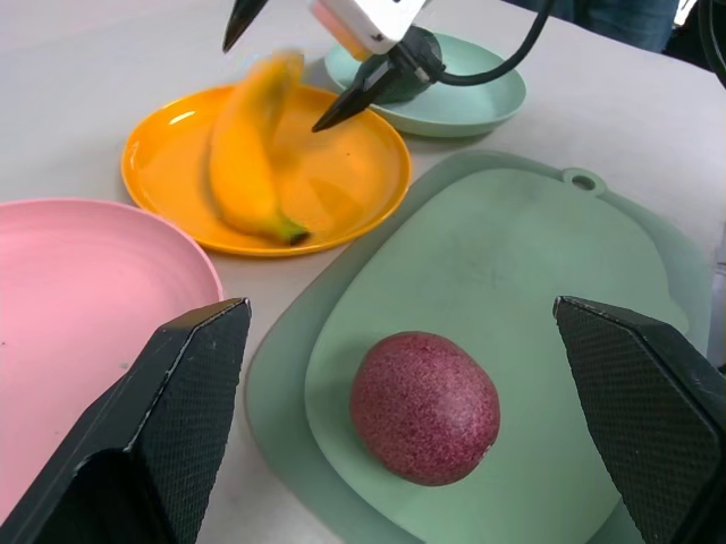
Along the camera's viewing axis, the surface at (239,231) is 28 cm out.
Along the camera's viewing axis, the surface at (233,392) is 9 cm out.
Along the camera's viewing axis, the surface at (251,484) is 18 cm out.
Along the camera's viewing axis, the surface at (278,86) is 33 cm out.
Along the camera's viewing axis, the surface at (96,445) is 6 cm out.
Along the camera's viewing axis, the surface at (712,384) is 6 cm out.
